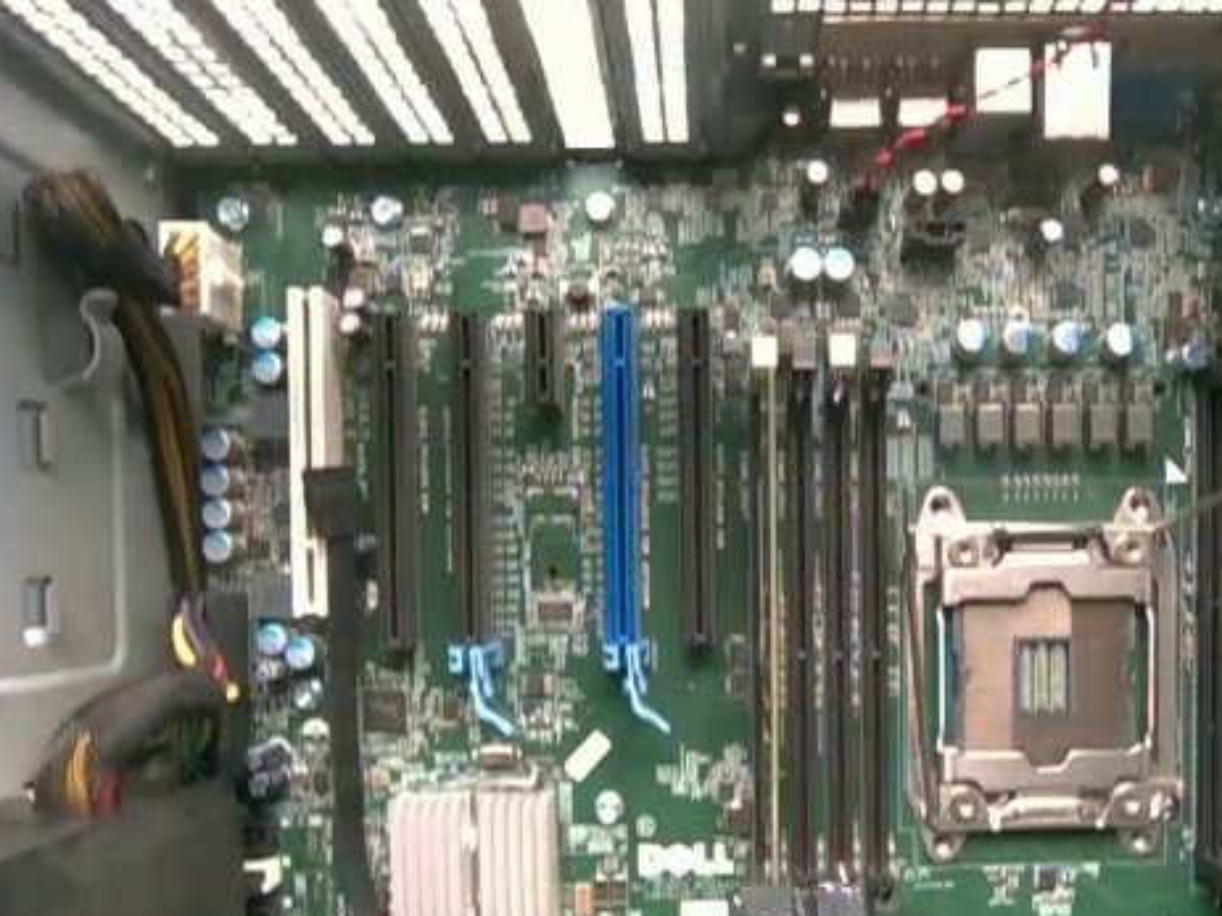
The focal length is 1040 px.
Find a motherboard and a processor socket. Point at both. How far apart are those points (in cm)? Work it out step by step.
Motherboard: at (819, 550), depth ≈ 28.6 cm
Processor socket: at (1046, 645), depth ≈ 28.7 cm
Gap across the image ≈ 6.8 cm
Depth gap = 28.7 − 28.6 = 0.1 cm
Straight-line distance = √(gap across the image² + depth gap²) = √(6.8² + 0.1²) = 6.8 cm
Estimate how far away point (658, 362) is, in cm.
28.6
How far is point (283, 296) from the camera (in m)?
0.28
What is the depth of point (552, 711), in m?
0.29
